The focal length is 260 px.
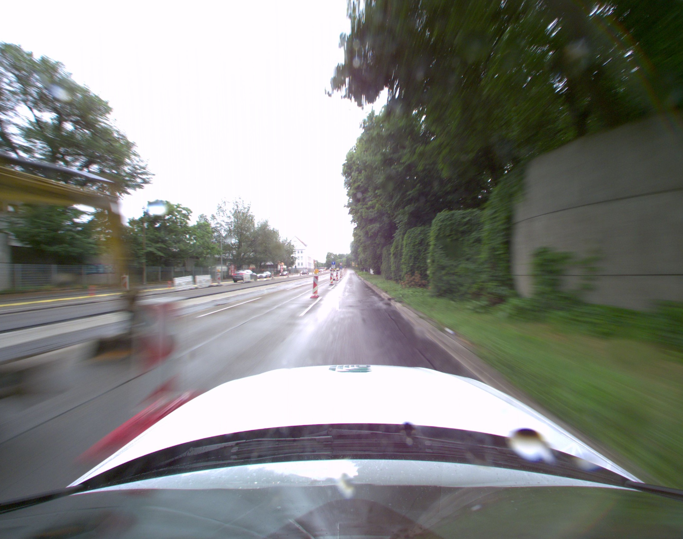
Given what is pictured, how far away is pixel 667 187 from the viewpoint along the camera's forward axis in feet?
15.4

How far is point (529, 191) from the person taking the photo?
267 inches

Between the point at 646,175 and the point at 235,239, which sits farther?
the point at 235,239

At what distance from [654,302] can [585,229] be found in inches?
69.0

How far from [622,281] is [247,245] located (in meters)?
64.3

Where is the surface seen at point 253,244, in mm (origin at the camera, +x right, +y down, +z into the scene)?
(-23571, -5943, 64868)

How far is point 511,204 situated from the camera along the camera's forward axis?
7588 mm

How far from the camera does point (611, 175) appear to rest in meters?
5.20

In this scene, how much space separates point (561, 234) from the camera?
19.6 feet

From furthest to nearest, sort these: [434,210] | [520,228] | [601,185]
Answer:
[434,210]
[520,228]
[601,185]

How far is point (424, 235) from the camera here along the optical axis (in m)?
17.7

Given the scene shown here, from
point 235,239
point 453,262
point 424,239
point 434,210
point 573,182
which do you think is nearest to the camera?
point 573,182

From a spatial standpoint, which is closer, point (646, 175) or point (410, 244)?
point (646, 175)

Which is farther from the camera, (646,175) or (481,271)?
(481,271)

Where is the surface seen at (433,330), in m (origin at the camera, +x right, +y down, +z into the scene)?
(1.98, 1.39, 5.80)

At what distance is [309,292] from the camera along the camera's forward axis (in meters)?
17.7

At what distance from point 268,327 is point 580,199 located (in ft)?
26.3

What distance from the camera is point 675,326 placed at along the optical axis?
385 centimetres

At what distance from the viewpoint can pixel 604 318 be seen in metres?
4.89

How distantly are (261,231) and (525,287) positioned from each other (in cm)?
6251

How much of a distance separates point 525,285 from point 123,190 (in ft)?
30.8

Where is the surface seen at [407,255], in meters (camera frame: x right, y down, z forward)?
(4.36, -0.86, 18.21)

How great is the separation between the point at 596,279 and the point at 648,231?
1.19 metres
